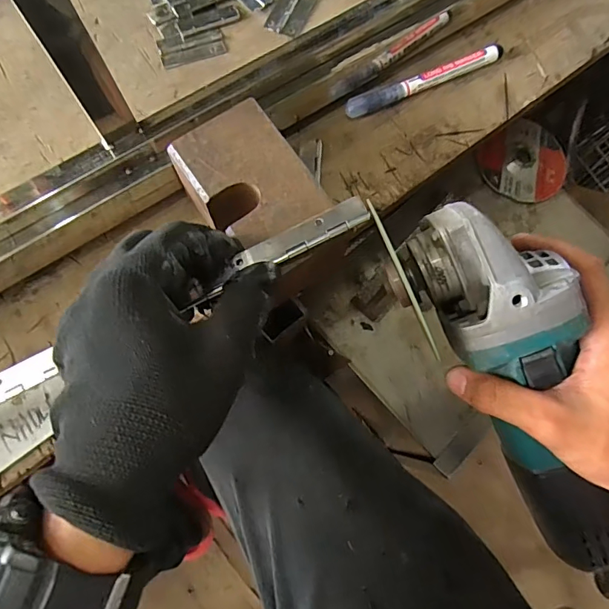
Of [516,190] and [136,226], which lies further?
[516,190]

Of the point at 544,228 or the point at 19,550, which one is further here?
the point at 544,228

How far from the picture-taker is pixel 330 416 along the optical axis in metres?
0.316

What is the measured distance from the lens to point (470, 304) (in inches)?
9.64

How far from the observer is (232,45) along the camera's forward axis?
0.370 meters

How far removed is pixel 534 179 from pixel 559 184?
0.087ft

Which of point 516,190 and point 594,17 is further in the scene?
point 516,190

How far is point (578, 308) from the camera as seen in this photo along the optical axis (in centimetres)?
23.2

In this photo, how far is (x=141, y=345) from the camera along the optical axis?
0.597ft

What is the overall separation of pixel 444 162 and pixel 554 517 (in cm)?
26.1

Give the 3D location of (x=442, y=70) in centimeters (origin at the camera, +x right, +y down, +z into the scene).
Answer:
(11.0, -18.5, 35.7)

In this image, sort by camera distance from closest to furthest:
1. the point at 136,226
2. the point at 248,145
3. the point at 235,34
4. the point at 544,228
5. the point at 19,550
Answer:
the point at 19,550, the point at 248,145, the point at 136,226, the point at 235,34, the point at 544,228

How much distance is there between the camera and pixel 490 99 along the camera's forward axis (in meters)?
0.364

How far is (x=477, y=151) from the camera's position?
0.472 meters

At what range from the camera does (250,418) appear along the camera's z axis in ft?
0.986

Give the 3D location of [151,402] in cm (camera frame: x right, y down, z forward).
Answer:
(-6.0, 3.8, 17.7)

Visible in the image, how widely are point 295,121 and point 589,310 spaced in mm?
245

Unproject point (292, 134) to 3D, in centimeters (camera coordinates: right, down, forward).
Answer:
(-0.9, -13.2, 35.0)

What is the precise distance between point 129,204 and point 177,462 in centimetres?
23.0

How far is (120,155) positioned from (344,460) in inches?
9.90

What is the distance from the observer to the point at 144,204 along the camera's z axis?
34.5 cm

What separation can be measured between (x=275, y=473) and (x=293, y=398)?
0.051 meters

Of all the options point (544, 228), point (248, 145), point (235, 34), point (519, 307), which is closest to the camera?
point (519, 307)
